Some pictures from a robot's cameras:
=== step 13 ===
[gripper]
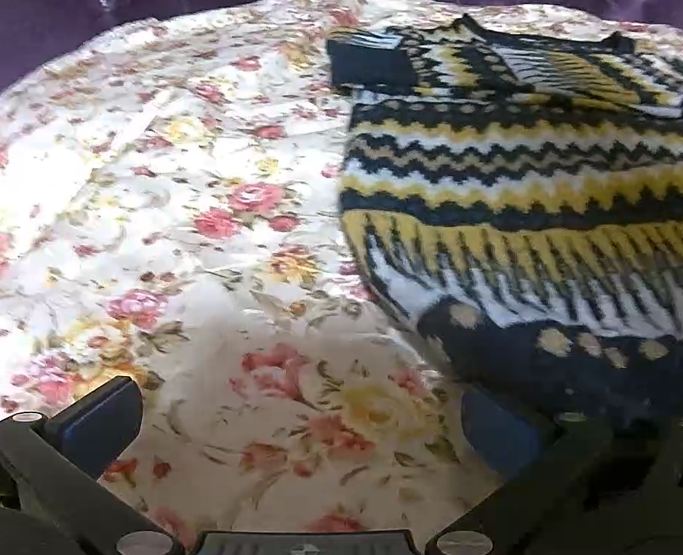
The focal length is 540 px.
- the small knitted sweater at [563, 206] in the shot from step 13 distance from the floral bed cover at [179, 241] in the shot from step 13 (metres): 0.183
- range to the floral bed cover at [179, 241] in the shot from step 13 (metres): 0.229
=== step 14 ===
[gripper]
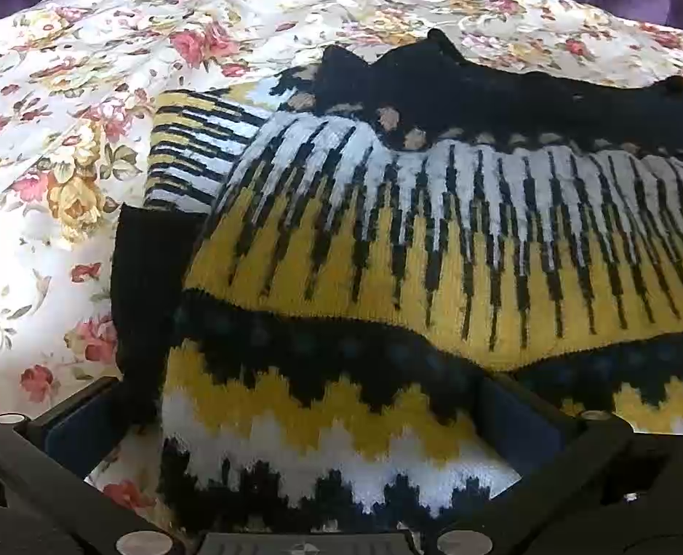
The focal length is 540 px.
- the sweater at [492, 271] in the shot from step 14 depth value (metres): 0.159
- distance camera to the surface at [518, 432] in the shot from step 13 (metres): 0.106
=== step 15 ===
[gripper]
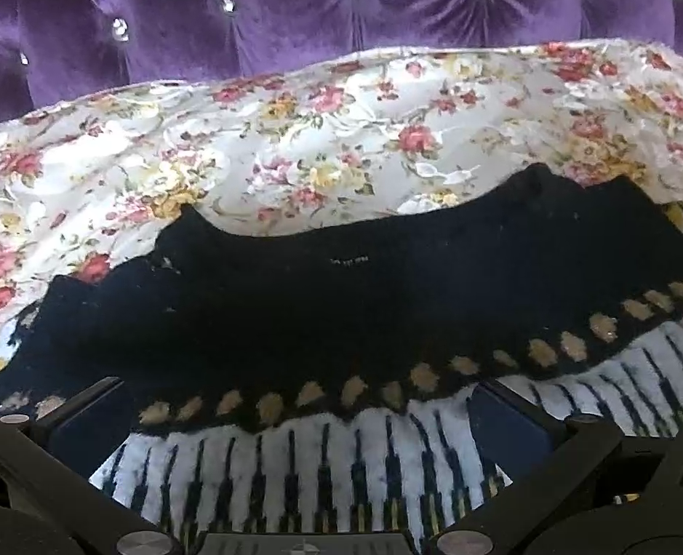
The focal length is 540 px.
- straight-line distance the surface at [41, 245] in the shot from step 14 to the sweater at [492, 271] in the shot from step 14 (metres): 0.146
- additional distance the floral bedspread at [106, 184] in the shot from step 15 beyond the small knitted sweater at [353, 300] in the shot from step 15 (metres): 0.076
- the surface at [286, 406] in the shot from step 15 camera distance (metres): 0.169
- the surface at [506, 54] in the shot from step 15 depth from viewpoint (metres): 0.354
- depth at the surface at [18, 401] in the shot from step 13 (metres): 0.150
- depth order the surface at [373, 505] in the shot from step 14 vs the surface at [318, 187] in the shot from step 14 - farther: surface at [318, 187] in the shot from step 14
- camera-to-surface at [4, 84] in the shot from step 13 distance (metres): 0.450
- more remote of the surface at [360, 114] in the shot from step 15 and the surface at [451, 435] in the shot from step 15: surface at [360, 114] in the shot from step 15
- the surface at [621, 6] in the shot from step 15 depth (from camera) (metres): 0.353
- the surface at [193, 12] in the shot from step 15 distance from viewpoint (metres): 0.361
